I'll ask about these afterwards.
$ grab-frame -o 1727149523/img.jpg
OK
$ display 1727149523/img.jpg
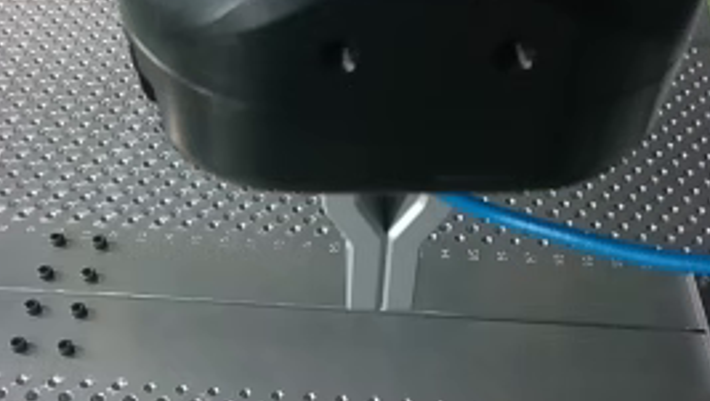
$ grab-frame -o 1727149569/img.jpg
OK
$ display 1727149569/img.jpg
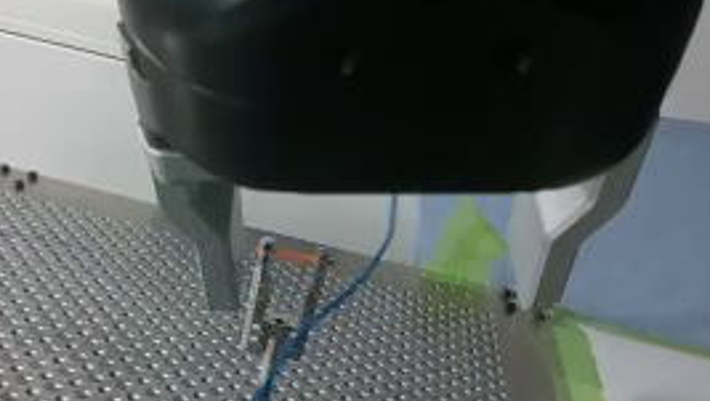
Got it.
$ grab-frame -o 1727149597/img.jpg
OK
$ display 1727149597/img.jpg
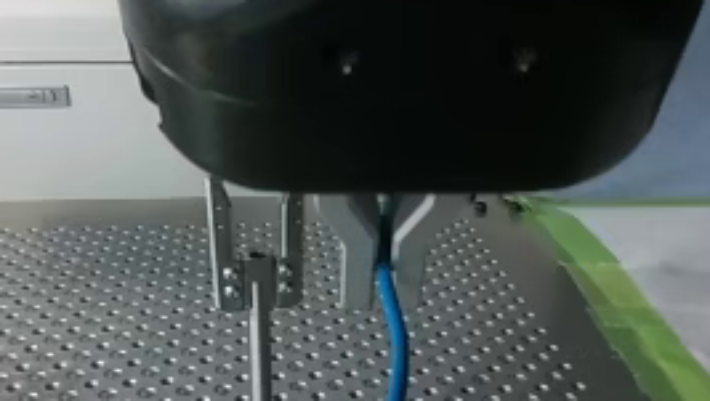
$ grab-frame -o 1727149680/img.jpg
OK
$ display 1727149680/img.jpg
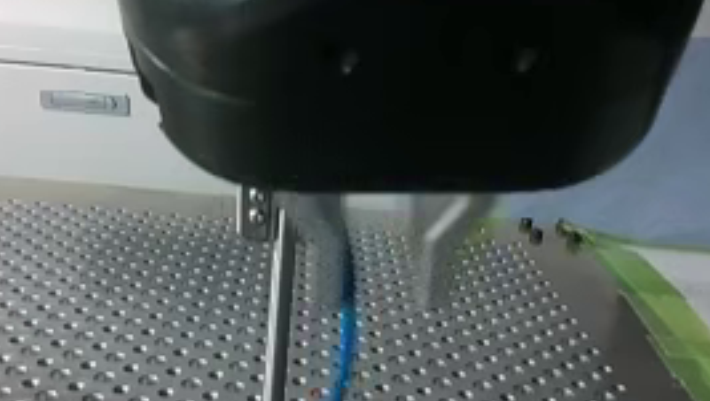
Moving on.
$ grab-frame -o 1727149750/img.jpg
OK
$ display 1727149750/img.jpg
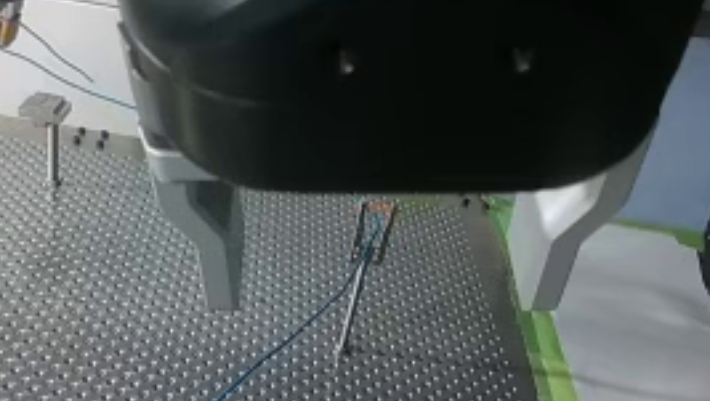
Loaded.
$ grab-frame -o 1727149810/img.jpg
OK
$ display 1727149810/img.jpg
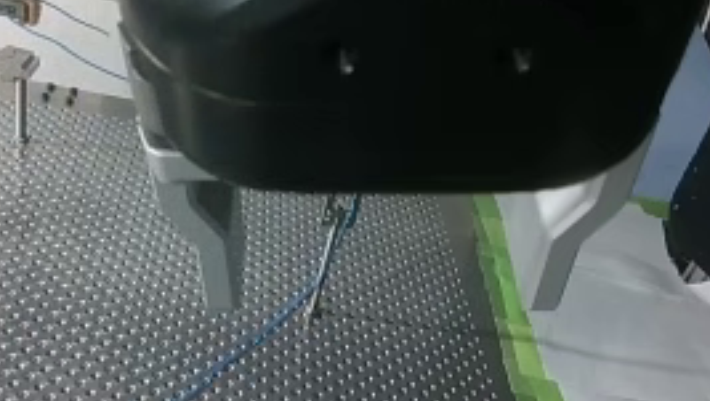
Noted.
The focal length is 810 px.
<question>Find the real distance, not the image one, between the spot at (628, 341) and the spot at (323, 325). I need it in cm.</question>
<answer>35.9 cm</answer>
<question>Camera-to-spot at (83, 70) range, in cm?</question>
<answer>152.7 cm</answer>
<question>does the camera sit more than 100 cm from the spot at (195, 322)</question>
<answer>nope</answer>
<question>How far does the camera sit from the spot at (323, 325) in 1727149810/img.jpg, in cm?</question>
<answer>78.3 cm</answer>
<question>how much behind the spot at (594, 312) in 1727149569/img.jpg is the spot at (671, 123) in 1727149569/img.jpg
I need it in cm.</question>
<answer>30.4 cm</answer>
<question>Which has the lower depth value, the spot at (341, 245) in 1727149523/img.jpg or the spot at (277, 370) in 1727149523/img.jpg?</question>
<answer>the spot at (277, 370) in 1727149523/img.jpg</answer>
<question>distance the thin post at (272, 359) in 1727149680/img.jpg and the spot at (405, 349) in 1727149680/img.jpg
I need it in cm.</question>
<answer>16.4 cm</answer>
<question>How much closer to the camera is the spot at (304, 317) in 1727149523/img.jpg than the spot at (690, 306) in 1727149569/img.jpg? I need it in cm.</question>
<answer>38.7 cm</answer>
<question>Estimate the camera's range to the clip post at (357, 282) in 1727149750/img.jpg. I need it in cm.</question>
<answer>75.2 cm</answer>
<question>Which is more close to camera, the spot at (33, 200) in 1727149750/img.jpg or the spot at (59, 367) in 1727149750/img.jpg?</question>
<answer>the spot at (59, 367) in 1727149750/img.jpg</answer>
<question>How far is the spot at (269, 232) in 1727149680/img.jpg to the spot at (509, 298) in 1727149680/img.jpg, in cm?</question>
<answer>28.8 cm</answer>
